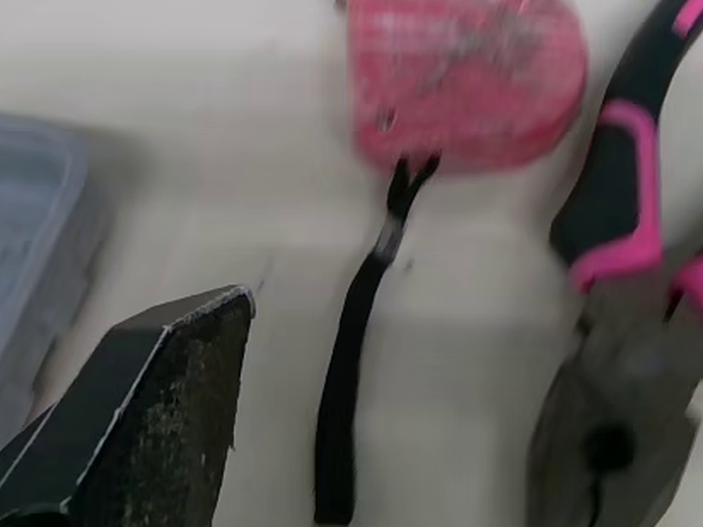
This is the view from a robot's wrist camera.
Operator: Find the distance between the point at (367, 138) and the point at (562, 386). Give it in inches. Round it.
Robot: 3
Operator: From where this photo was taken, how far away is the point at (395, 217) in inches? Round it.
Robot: 6
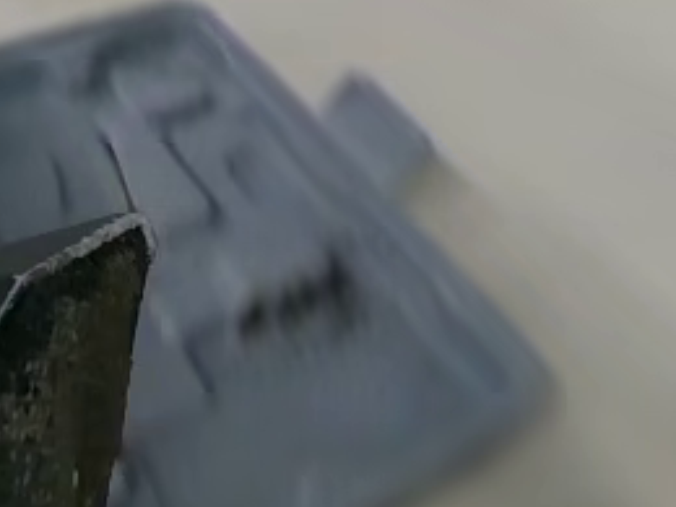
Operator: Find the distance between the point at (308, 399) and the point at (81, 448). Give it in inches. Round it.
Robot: 7
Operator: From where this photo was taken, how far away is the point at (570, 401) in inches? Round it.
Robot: 10
